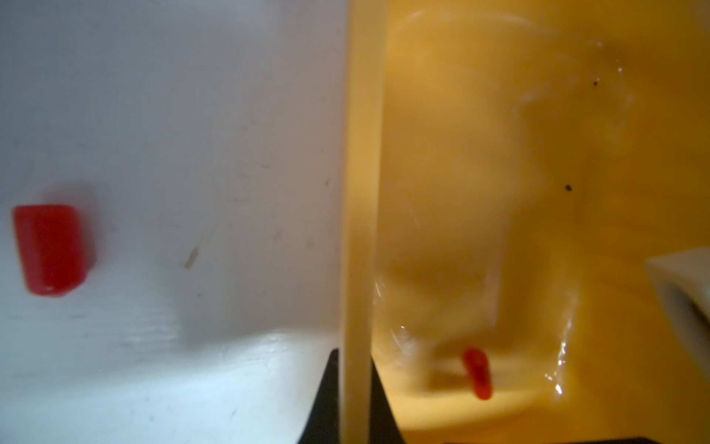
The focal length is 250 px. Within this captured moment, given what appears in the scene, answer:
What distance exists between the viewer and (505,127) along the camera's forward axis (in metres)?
0.115

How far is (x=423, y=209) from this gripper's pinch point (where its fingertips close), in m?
0.067

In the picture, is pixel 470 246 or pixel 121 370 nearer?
pixel 121 370

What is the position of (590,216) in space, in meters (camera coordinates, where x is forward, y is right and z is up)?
(0.135, 0.130, 0.001)

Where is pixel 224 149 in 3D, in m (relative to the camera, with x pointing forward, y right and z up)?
(0.083, -0.043, 0.021)

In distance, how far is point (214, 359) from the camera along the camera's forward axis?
0.097 m

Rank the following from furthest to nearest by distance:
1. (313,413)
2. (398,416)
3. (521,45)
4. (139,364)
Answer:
(398,416) > (521,45) > (139,364) > (313,413)

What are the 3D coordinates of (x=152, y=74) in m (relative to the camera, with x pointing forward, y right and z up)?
(0.073, -0.059, 0.039)

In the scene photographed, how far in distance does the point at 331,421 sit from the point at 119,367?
0.256 feet

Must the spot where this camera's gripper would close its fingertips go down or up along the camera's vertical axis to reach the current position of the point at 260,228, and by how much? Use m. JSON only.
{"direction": "up", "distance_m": 0.047}

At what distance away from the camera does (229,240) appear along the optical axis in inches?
3.54

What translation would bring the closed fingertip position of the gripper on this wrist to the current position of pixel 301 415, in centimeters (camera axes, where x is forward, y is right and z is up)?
(2.3, -2.4, -3.8)

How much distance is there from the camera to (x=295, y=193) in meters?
0.095

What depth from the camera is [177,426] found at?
0.096 m

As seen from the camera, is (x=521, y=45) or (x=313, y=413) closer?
(x=313, y=413)

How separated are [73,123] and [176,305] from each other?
0.059m

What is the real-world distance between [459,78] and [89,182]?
13.3cm

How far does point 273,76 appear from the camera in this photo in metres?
0.084

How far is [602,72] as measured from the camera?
0.120m

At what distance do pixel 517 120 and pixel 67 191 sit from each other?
6.65 inches

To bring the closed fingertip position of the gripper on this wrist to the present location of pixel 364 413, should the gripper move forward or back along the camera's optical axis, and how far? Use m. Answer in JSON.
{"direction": "back", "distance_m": 0.033}

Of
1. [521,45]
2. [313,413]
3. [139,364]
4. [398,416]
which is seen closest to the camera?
[313,413]

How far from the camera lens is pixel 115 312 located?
0.267ft

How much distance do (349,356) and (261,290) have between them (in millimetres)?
52

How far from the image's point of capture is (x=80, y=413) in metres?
0.083

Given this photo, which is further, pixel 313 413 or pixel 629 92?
pixel 629 92

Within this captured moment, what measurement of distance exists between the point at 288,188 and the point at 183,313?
5.7 cm
